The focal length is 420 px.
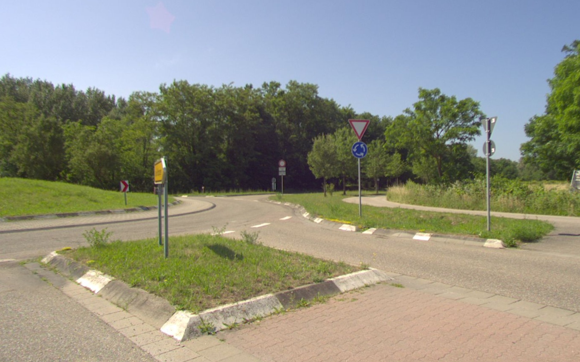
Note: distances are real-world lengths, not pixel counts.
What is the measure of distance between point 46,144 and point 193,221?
3674cm

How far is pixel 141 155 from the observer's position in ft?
193

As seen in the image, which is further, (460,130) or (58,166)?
(58,166)

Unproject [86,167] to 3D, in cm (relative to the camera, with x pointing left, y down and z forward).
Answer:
(2059, -130, 4362)

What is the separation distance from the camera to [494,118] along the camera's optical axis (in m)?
10.1

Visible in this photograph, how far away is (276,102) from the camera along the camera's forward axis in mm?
66013

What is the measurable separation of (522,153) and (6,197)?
1623 inches

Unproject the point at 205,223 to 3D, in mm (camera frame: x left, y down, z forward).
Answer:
(3369, 1637, 16949)

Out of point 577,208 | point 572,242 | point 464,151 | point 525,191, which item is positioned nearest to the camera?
point 572,242

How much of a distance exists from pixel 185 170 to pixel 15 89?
42420 millimetres

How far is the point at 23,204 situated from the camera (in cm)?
1834

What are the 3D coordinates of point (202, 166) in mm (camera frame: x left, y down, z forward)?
(10872, -1762, 52784)

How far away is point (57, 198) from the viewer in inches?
807

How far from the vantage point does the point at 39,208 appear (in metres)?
18.2

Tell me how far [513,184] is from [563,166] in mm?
21782

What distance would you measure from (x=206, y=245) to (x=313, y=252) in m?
2.33

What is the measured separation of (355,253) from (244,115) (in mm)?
50595

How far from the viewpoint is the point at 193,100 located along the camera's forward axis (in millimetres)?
52747

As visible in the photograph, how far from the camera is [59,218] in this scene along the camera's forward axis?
1574 cm

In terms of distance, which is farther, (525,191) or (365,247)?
(525,191)

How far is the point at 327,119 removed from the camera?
7606 cm

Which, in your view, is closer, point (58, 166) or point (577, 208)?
point (577, 208)

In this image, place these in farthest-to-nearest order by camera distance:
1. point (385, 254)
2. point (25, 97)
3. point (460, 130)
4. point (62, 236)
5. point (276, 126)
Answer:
point (25, 97), point (276, 126), point (460, 130), point (62, 236), point (385, 254)
